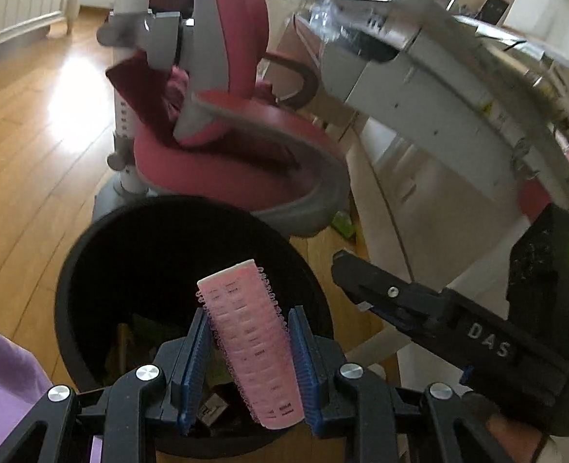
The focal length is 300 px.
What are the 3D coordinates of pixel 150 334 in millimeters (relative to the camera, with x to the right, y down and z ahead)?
(-210, 165, 422)

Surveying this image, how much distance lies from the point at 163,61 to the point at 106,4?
324.8 centimetres

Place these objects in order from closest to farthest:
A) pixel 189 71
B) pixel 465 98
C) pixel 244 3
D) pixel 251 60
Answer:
pixel 465 98 < pixel 244 3 < pixel 251 60 < pixel 189 71

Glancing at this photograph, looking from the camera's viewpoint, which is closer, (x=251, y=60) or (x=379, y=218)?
(x=251, y=60)

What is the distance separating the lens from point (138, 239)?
321 millimetres

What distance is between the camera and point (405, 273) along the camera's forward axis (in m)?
0.70

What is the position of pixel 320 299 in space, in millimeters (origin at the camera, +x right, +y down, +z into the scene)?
(41, 75, 326)

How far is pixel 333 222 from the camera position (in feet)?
3.97

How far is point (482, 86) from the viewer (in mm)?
202

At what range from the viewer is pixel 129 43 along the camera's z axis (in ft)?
1.31

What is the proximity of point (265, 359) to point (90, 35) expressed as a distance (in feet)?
8.89

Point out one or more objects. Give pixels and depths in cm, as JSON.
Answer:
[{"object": "pink chair", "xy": [238, 152], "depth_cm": 48.1}, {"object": "trash bin", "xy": [73, 269], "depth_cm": 20.7}, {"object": "pink hair roller", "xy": [250, 347], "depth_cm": 10.4}, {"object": "white desk", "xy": [452, 79], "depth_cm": 20.9}]

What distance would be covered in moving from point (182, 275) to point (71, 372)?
0.842 ft

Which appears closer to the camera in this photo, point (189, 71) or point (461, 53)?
point (461, 53)

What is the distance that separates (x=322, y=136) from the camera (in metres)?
0.35

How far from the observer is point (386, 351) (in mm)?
602

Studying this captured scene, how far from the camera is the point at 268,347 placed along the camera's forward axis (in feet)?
0.35

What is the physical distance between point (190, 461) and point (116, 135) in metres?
0.73
